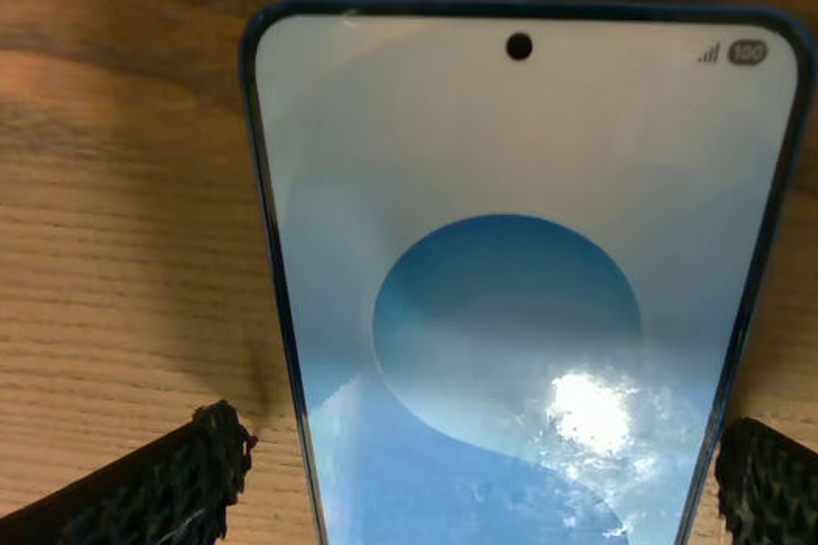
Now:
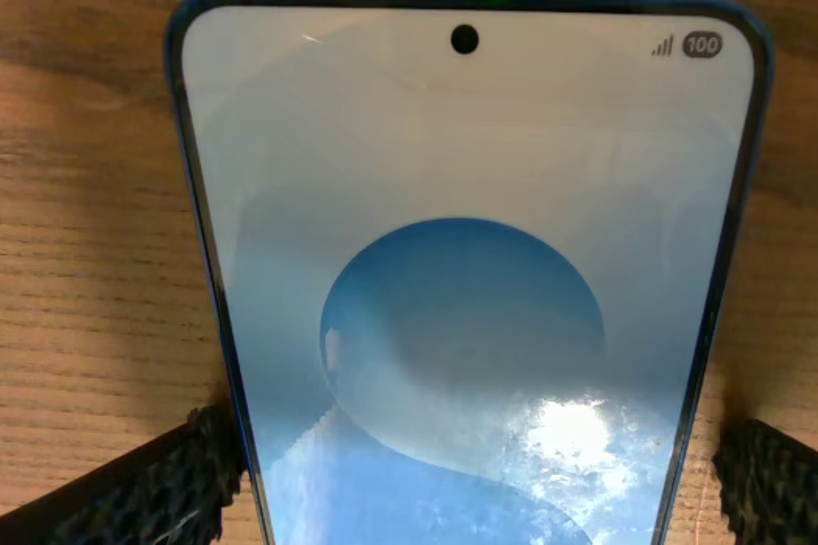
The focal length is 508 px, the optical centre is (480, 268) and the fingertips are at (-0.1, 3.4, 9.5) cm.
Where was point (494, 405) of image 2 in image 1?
[532, 389]
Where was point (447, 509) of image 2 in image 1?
[484, 488]
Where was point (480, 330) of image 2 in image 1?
[521, 319]
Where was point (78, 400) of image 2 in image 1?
[147, 376]
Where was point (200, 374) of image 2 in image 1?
[255, 354]
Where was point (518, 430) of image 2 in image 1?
[555, 415]
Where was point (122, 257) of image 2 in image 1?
[191, 246]
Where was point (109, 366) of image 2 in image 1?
[176, 345]
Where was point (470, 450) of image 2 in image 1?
[507, 432]
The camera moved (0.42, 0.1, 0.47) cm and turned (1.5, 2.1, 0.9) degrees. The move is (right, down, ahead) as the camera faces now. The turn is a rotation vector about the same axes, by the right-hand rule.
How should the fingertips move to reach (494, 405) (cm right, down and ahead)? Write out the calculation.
Match in image 1: (532, 389)
Lens distortion: small
With the camera's turn undone = (532, 389) rotated by (-1.5, -2.1, -0.9) degrees = (516, 402)
Parallax in x = 516 - 494 = 22 px
Pixels from centre = 516 - 480 = 36 px
Depth = (focal length * move right - pixels from centre * move ahead) / parallax = (508 * 0.42 - 36 * 0.47) / 22 = (213.36 - 16.92) / 22 = 196.44 / 22 = 8.9 cm
Right of the camera = (x - centre x) * depth / focal length = (494 - 480) * 8.9 / 508 = 0.2 cm
Down from the camera = (y - centre y) * depth / focal length = (405 - 268) * 8.9 / 508 = 2.4 cm
Offset = (right, down, depth) - fingertips = (0.2, 2.4, 8.9) - (-0.1, 3.4, 9.5) = (0.3, -1.0, -0.6) cm
Between the fingers? maybe
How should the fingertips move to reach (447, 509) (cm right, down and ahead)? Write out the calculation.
Match in image 1: (484, 488)
Lens distortion: small
With the camera's turn undone = (484, 488) rotated by (-1.5, -2.1, -0.9) degrees = (469, 504)
Parallax in x = 469 - 447 = 22 px
Pixels from centre = 469 - 480 = -11 px
Depth = (focal length * move right - pixels from centre * move ahead) / parallax = (508 * 0.42 - (-11) * 0.47) / 22 = (213.36 - (-5.17)) / 22 = 218.53 / 22 = 9.9 cm
Right of the camera = (x - centre x) * depth / focal length = (447 - 480) * 9.9 / 508 = -0.6 cm
Down from the camera = (y - centre y) * depth / focal length = (509 - 268) * 9.9 / 508 = 4.7 cm
Offset = (right, down, depth) - fingertips = (-0.6, 4.7, 9.9) - (-0.1, 3.4, 9.5) = (-0.5, 1.3, 0.4) cm
Between the fingers? maybe
